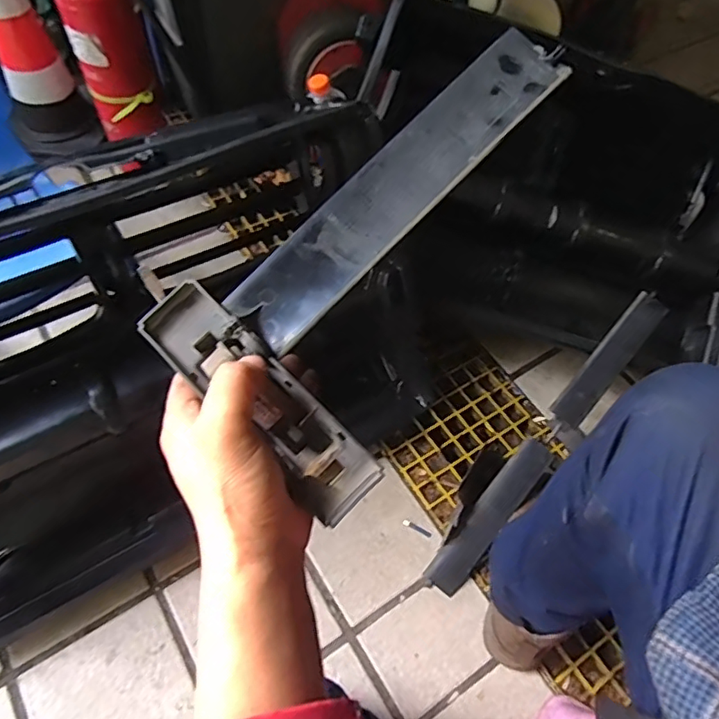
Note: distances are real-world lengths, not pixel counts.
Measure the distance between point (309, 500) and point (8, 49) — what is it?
1.368m

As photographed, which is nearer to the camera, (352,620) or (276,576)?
(276,576)

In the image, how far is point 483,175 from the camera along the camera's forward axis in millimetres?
974

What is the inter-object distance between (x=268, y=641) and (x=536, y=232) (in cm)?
94.3

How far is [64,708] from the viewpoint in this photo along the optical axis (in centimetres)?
74.4

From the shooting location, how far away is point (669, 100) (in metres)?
1.036

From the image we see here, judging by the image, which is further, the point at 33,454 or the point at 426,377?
the point at 426,377

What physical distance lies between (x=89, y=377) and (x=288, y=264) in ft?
1.715

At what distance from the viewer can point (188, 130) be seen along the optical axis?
732mm

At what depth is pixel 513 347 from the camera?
3.686 ft

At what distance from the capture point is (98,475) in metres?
0.902

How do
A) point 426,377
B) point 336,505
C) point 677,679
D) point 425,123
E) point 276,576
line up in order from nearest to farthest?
point 677,679 < point 276,576 < point 336,505 < point 425,123 < point 426,377

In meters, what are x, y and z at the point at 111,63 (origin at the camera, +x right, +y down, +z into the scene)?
(-0.487, -0.581, 1.079)

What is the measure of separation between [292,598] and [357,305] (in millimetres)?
633

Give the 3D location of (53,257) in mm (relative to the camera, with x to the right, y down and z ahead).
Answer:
(-398, -132, 715)

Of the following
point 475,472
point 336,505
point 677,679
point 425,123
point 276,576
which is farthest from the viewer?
point 475,472

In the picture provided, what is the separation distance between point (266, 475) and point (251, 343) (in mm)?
87

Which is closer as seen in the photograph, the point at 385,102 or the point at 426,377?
the point at 426,377

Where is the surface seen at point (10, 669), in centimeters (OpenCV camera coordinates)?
(-48.4, 43.0, 76.2)

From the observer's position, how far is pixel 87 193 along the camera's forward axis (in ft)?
2.060

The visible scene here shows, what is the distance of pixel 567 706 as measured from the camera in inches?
30.73

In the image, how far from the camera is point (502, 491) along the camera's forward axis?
89.0cm

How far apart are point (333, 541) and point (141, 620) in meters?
0.303
